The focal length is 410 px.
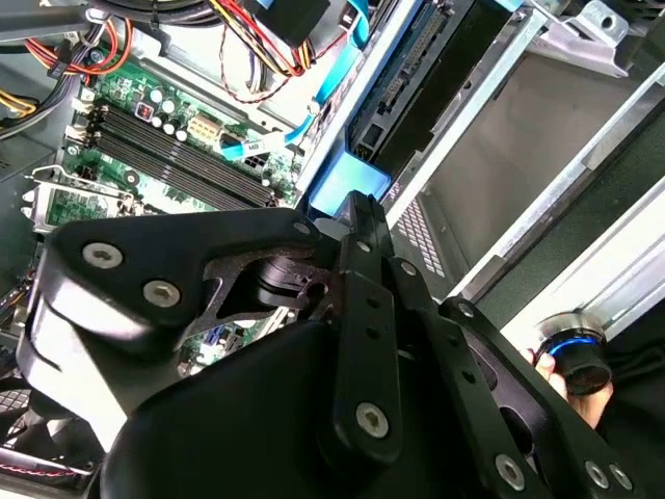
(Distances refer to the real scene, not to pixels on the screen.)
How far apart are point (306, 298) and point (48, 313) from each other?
63 millimetres

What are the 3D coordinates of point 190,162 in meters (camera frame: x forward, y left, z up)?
(0.300, 0.103, 0.062)

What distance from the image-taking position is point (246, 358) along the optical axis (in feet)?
0.240

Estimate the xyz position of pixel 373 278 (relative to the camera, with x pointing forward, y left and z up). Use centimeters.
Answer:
(10.9, -1.1, -0.8)

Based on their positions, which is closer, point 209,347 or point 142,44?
point 142,44

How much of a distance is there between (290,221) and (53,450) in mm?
287

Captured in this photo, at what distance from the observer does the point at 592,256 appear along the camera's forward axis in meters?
0.368

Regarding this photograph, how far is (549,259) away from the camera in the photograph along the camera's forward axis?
15.9cm

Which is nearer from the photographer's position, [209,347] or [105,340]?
[105,340]

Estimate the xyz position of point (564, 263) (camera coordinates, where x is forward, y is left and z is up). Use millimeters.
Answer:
(160, -92, -6)

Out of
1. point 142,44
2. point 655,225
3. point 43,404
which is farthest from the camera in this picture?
point 655,225

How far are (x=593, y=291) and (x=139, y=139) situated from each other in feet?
1.360

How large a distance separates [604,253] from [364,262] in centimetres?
34.5

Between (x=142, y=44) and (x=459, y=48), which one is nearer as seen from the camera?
(x=459, y=48)

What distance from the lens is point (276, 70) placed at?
22.6 centimetres

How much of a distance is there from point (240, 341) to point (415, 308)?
31.8 cm

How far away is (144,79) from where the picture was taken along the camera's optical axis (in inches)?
10.90

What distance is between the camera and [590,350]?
37.4 centimetres

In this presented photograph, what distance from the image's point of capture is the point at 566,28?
0.149 metres

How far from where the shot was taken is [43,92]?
289 millimetres

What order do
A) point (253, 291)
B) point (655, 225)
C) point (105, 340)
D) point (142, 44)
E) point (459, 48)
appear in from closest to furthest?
point (105, 340) → point (253, 291) → point (459, 48) → point (142, 44) → point (655, 225)

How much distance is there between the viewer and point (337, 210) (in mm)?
168

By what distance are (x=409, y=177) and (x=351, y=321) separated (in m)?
0.095
